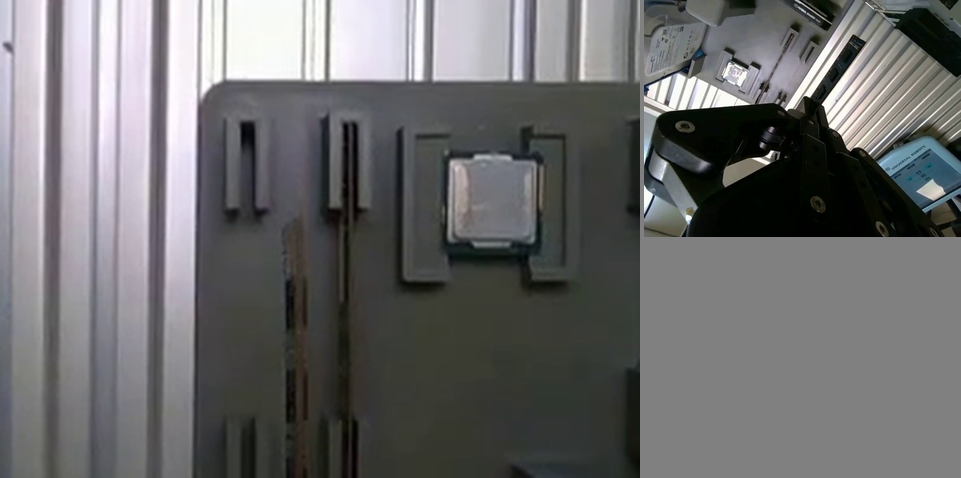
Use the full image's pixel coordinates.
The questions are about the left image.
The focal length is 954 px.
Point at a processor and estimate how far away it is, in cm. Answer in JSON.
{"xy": [491, 200], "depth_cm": 34.2}
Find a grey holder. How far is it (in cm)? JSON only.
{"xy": [417, 448], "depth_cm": 35.7}
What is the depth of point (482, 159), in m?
0.341
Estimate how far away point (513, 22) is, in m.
0.357
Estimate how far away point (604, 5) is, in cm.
35.8
